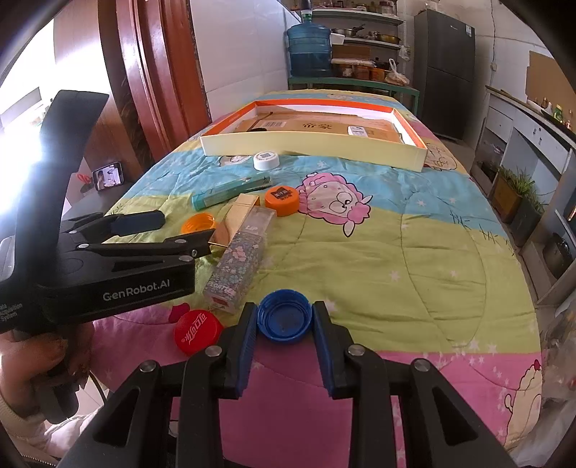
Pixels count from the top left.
- The orange lid located at column 283, row 198 width?
- 1.1 in
- camera to the pastel cartoon-sheep quilt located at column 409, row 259 distance pls
- 5.8 in
